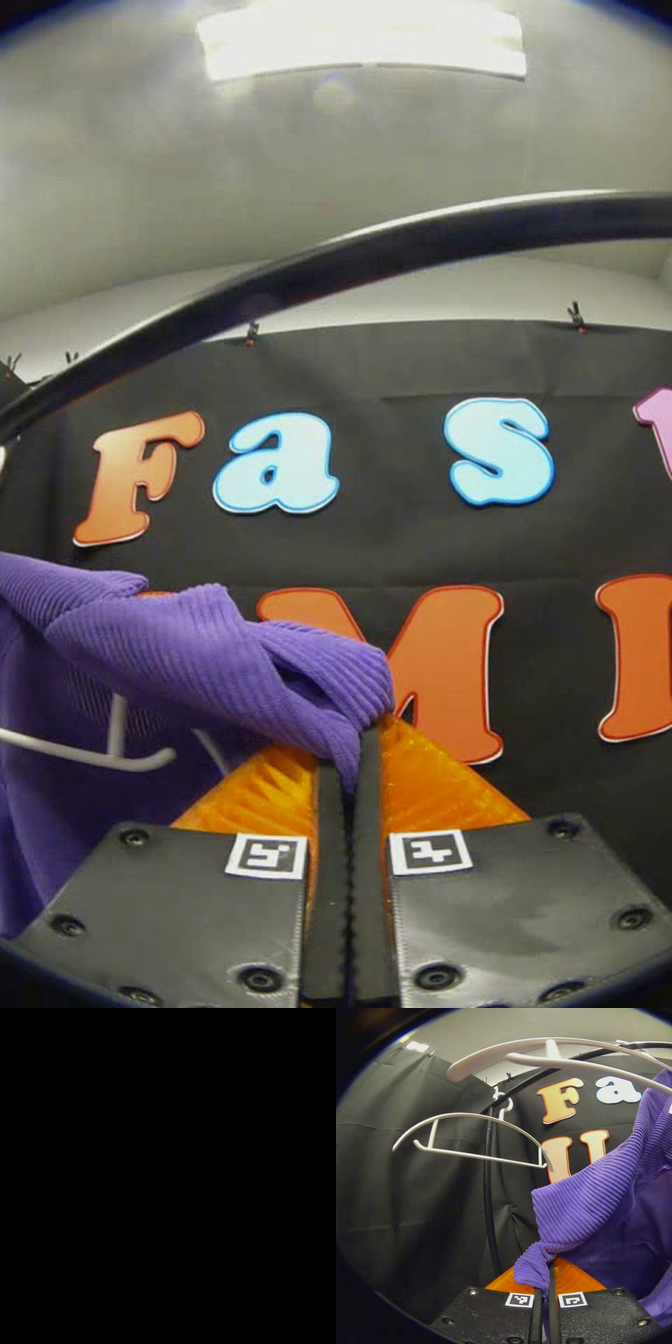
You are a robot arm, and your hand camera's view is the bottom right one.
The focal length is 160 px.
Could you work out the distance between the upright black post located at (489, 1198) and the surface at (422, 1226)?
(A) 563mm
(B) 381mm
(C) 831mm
B
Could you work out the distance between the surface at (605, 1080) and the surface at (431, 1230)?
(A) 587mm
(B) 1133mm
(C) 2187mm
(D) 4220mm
B
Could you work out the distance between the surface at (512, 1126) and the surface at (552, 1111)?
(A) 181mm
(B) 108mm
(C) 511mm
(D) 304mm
C
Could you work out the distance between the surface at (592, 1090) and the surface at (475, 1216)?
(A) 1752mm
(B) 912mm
B
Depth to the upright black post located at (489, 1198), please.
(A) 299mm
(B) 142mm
A
